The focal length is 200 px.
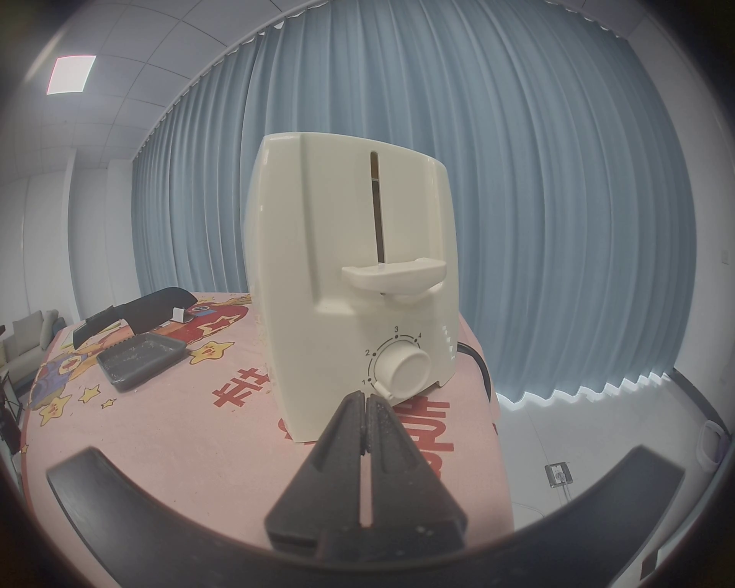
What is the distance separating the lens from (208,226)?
47.51 inches

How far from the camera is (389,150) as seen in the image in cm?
9.2

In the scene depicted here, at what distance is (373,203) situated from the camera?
9.0 cm

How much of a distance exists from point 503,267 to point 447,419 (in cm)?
86.7

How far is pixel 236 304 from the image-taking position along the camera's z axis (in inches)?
16.74

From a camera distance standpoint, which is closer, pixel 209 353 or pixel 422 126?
pixel 209 353

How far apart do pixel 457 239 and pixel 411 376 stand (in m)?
0.837

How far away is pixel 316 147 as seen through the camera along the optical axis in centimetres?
7.3

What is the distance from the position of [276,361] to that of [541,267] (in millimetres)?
1023

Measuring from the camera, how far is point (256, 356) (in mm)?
192

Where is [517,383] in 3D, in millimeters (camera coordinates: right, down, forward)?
(818, 487, 869)

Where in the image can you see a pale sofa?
[30,329]

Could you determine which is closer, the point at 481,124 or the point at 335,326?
the point at 335,326

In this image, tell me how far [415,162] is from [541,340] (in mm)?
1080

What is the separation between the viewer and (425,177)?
106mm

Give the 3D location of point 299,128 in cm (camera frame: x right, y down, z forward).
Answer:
(-36.3, -88.2, 84.3)

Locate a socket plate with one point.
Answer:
(559, 474)

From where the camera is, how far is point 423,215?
10.7cm

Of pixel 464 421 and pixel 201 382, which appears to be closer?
pixel 464 421
